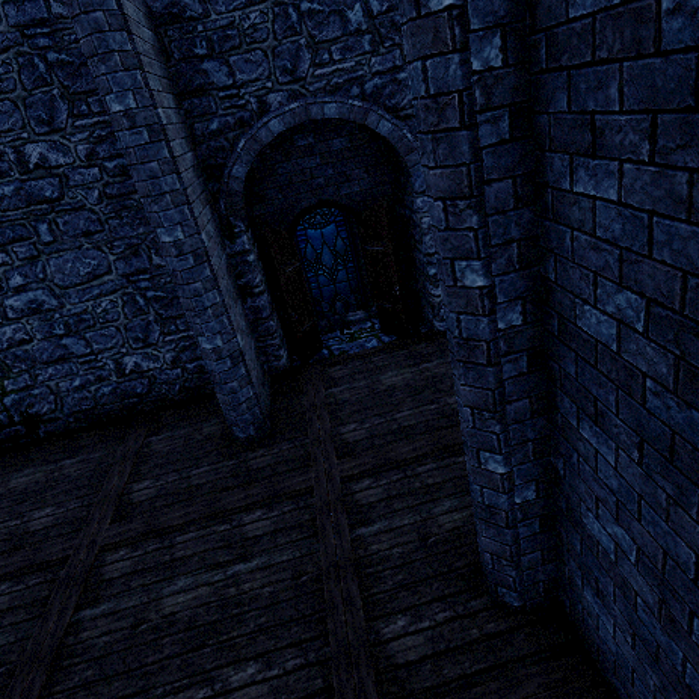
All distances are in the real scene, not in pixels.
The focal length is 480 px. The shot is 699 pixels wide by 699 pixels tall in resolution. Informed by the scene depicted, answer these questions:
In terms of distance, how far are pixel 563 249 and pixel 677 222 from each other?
851mm

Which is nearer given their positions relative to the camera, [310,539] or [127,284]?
[310,539]

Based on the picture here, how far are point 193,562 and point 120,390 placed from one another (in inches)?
162

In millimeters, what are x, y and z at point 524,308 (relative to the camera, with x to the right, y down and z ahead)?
(1112, -266, 2993)

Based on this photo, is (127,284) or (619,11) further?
(127,284)

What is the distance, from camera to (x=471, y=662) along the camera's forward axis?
13.4ft

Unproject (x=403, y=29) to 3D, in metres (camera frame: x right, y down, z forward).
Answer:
(0.30, -1.75, 2.49)

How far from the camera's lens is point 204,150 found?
7.12 metres

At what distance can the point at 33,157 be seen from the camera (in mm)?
6898

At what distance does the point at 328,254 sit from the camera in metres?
11.1

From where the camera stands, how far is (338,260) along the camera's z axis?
1123cm

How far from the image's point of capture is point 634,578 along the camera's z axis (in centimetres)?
283

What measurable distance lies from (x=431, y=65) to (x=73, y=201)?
6643 mm

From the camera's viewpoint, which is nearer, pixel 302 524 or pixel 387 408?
pixel 302 524

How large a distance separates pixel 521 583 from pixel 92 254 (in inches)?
287

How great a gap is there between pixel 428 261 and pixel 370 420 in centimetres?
293

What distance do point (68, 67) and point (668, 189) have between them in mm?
7624

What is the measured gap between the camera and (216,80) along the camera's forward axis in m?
6.72

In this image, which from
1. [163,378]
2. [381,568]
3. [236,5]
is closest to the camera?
[381,568]

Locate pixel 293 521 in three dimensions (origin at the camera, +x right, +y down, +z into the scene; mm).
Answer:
(-634, 1978, 5844)

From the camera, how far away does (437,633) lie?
4354mm

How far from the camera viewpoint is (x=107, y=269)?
773cm

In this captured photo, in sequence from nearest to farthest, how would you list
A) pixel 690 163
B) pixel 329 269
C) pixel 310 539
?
pixel 690 163 → pixel 310 539 → pixel 329 269
